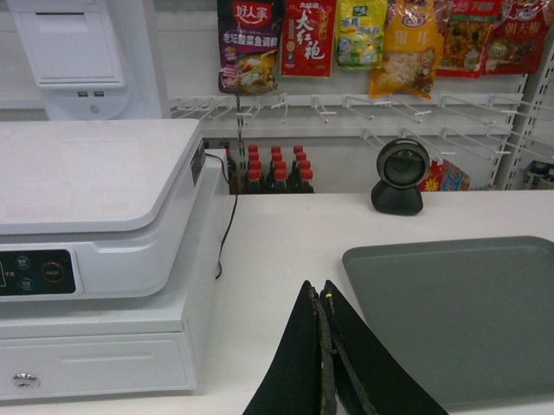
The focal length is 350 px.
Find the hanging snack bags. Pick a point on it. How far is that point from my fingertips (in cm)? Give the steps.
Where the fingertips would meet: pixel (314, 294), depth ≈ 10.0 cm
Hanging snack bags: pixel (307, 36), depth ≈ 92.9 cm
Forward = object depth − fingertip depth = 92.9 − 10.0 = 82.9 cm
Right of the fingertips ≈ 5.6 cm
Down from the fingertips ≈ -50.1 cm
Total distance = √(forward² + right² + down²) = √(82.9² + 5.6² + (-50.1)²) = 97.0 cm
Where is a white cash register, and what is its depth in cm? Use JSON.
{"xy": [95, 251], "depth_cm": 25.8}
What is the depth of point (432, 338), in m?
0.397
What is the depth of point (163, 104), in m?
0.578
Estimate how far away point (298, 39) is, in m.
0.933
